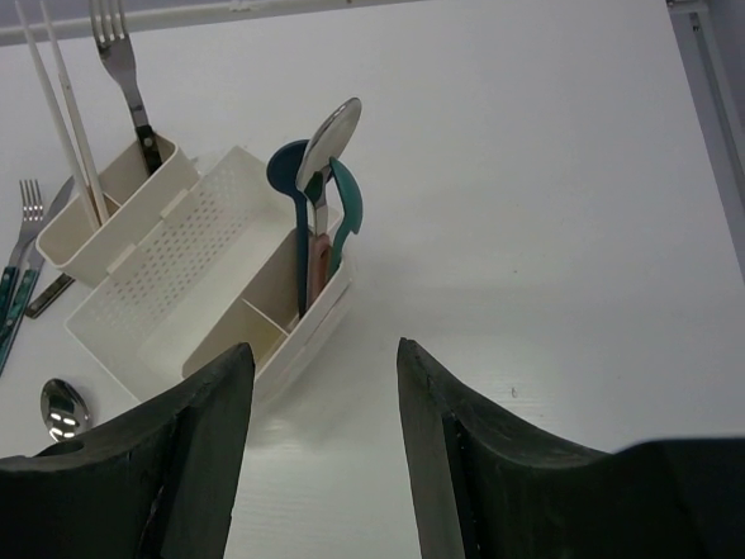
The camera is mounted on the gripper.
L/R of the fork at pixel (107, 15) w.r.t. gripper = left
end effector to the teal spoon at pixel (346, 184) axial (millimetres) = 125
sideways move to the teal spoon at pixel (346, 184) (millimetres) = 8 right
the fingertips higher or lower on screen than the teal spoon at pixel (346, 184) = lower
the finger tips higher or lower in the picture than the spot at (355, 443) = higher
